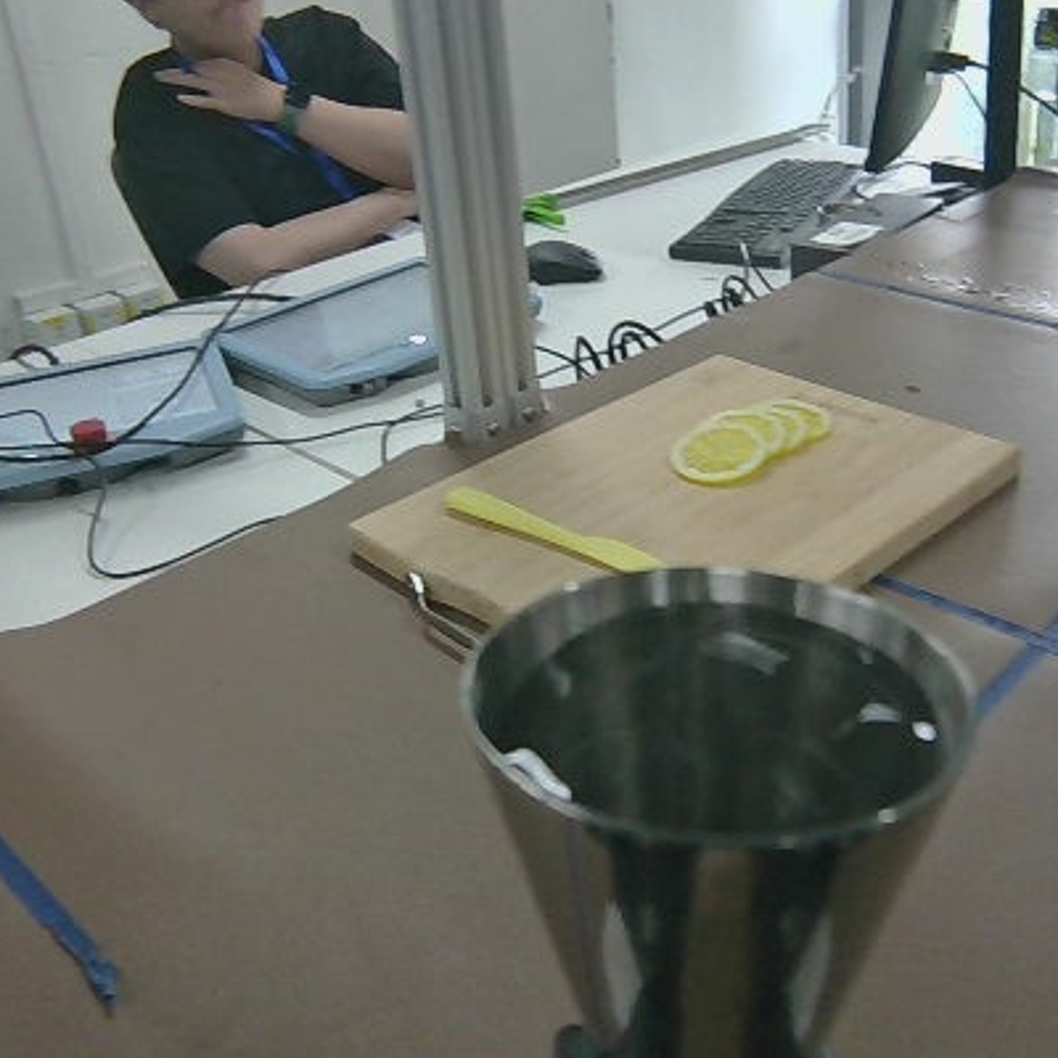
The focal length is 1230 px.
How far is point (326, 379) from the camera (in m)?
1.117
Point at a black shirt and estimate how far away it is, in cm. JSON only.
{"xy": [199, 178], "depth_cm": 168.9}
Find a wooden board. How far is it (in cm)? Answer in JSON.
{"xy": [842, 509], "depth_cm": 68.1}
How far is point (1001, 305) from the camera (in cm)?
100.2
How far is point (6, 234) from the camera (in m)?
2.429
